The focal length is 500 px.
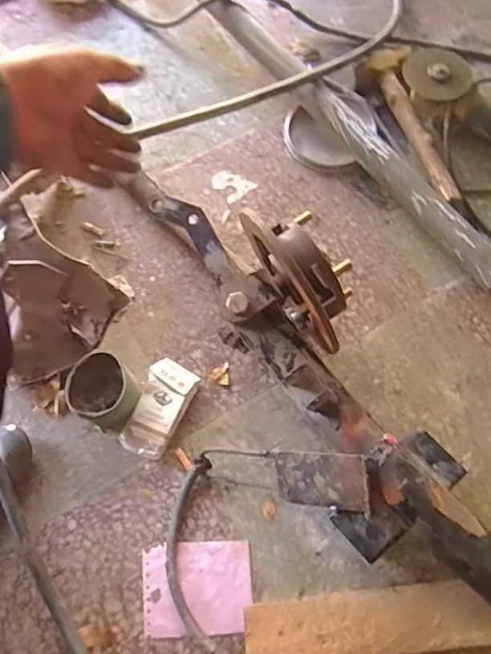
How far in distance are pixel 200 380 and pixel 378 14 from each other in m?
0.763

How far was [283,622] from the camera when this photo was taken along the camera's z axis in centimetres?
54.5

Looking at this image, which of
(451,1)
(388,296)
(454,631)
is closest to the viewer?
(454,631)

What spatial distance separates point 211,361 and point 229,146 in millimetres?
380

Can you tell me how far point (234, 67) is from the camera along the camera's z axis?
903 mm

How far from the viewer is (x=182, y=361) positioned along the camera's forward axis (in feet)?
2.315

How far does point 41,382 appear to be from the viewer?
68.9cm

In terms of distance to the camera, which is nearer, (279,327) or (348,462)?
(348,462)

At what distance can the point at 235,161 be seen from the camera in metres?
0.836

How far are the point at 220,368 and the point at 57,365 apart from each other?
0.225 m

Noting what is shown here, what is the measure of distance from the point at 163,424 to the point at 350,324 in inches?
11.57

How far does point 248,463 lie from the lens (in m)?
0.647

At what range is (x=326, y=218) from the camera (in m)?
0.788

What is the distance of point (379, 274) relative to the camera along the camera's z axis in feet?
2.455

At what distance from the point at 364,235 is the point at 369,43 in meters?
0.360

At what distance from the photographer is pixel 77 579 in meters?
0.602

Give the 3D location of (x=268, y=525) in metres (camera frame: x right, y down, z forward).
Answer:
(0.028, 0.246, 0.627)

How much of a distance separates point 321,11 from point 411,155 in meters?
0.378

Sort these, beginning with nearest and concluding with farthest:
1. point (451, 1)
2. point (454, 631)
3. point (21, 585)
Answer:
1. point (454, 631)
2. point (21, 585)
3. point (451, 1)

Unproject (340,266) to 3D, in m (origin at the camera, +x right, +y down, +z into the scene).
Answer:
(0.109, -0.069, 0.577)

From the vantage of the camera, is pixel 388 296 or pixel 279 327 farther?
pixel 388 296

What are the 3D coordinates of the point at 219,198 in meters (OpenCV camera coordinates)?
(-0.042, -0.206, 0.808)

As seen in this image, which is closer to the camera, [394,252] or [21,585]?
[21,585]
